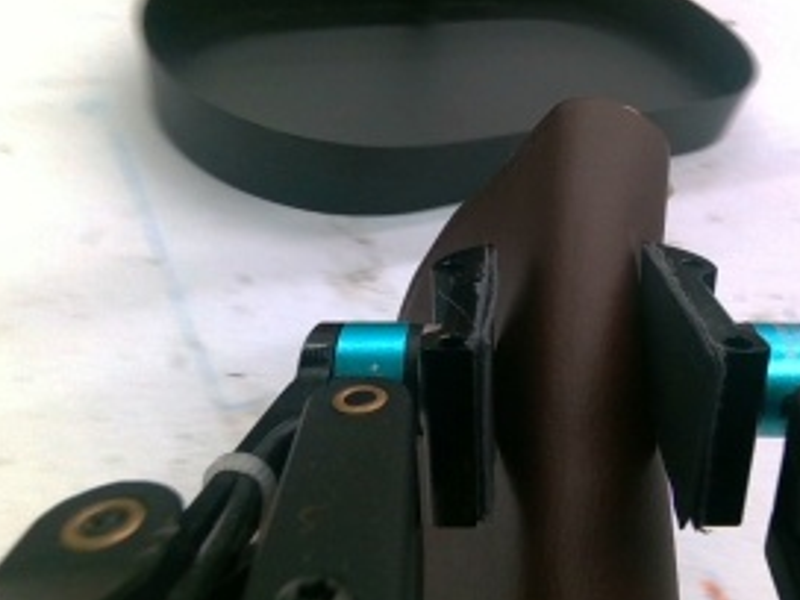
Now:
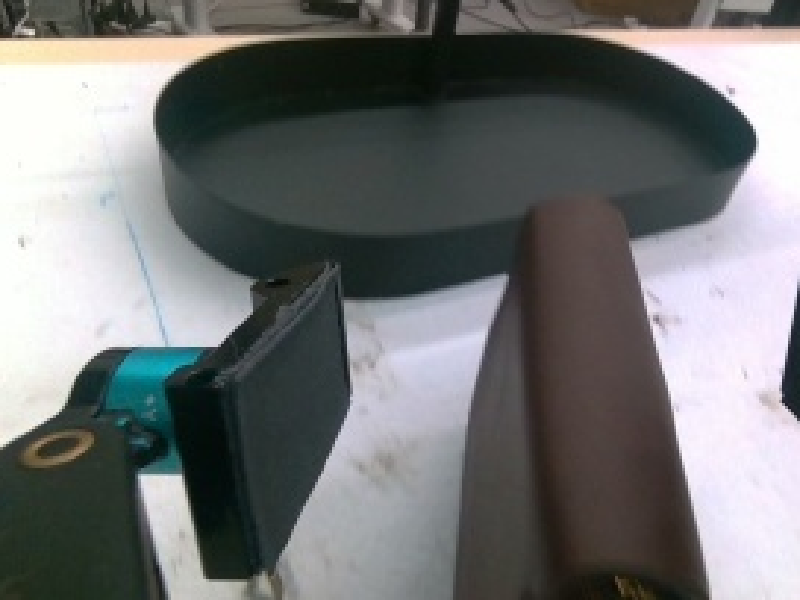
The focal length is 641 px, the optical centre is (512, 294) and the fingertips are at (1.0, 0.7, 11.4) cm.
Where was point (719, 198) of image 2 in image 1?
[716, 125]
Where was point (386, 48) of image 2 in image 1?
out of view
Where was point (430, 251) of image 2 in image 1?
[428, 168]
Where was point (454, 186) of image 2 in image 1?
[452, 104]
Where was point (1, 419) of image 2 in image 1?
out of view
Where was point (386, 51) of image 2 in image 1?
out of view
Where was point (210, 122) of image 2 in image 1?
[199, 32]
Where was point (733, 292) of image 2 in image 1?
[729, 219]
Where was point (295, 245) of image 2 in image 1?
[290, 156]
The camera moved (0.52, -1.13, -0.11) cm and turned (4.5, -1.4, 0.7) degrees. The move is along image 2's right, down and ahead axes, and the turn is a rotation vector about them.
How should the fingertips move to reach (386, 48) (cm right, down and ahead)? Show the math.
Same point in image 1: out of view, so can't triangulate
Estimated depth ~ 32.9 cm
Right of the camera = (x - centre x) * depth / focal length = (386 - 512) * 32.9 / 641 = -6.5 cm
Down from the camera = (y - centre y) * depth / focal length = (48 - 294) * 32.9 / 641 = -12.6 cm
From the fingertips = (right, down, depth) - fingertips = (-6.5, -12.6, 32.9) - (1.0, 0.7, 11.4) = (-7.5, -13.3, 21.5) cm
Is that point where the fingertips would close? no
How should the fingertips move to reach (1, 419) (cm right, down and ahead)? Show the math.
Same point in image 1: out of view, so can't triangulate
Estimated depth ~ 17.0 cm
Right of the camera = (x - centre x) * depth / focal length = (1 - 512) * 17.0 / 641 = -13.6 cm
Down from the camera = (y - centre y) * depth / focal length = (419 - 294) * 17.0 / 641 = 3.3 cm
From the fingertips = (right, down, depth) - fingertips = (-13.6, 3.3, 17.0) - (1.0, 0.7, 11.4) = (-14.6, 2.6, 5.6) cm
Is that point where the fingertips would close? no
